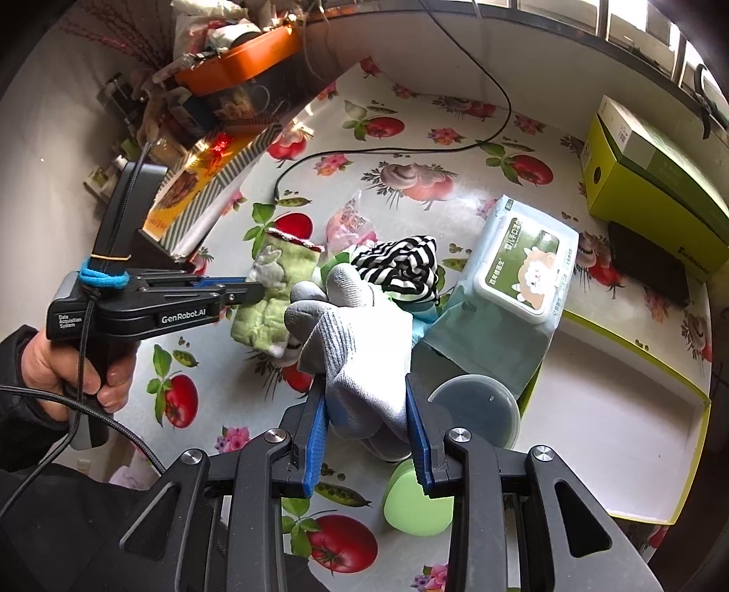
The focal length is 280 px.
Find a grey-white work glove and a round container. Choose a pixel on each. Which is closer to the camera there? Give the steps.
Grey-white work glove: pixel (355, 336), depth ≈ 10.3 cm
Round container: pixel (482, 405), depth ≈ 17.0 cm
Depths: 10.3 < 17.0
Closer to the camera: grey-white work glove
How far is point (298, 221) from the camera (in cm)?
34.4
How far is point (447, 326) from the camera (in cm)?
21.7
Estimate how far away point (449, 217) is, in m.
0.301
